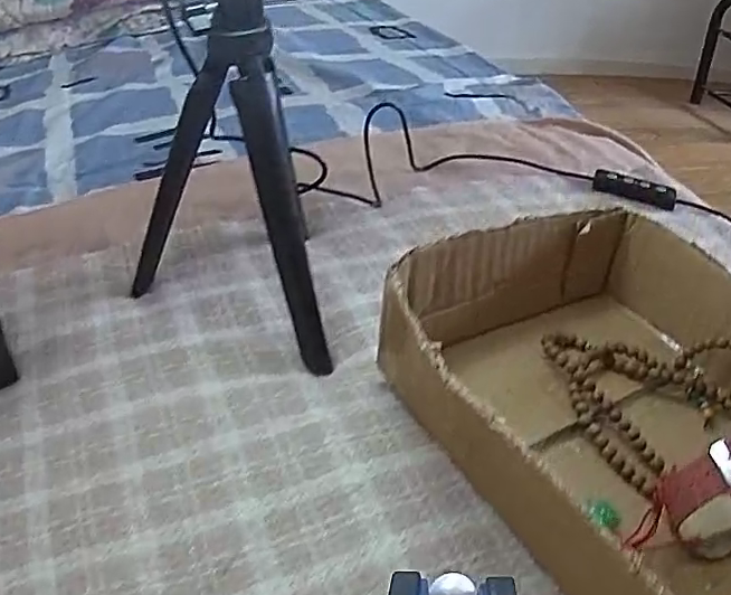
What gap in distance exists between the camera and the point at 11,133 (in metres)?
0.680

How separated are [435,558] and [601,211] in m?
0.217

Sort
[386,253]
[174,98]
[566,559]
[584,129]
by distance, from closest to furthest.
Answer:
[566,559]
[386,253]
[584,129]
[174,98]

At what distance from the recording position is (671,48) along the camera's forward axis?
200.7 cm

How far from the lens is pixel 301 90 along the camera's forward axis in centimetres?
76.3

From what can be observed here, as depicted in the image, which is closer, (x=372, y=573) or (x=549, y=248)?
(x=372, y=573)

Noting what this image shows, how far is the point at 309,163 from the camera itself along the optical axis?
0.554 m

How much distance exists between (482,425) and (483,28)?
1.758m

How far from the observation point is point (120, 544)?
0.869ft

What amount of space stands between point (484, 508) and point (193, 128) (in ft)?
0.788

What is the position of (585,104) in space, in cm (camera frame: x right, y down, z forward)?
(56.7, -53.3, 173.8)

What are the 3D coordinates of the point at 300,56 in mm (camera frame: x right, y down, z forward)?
(-90, -319, 870)

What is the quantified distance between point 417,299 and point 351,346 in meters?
0.052

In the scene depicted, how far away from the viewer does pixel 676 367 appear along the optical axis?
13.29 inches

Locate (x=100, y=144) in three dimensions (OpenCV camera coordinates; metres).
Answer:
(-0.266, -0.160, 0.649)

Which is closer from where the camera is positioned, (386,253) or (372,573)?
(372,573)

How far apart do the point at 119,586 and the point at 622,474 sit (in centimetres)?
22.6

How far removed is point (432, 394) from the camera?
28.4cm

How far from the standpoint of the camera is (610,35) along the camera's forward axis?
6.286ft

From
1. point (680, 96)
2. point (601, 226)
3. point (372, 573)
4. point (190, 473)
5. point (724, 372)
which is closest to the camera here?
point (372, 573)

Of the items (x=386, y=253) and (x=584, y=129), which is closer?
(x=386, y=253)

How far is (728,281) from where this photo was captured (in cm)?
33.0

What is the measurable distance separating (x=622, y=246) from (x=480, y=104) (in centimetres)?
39.5
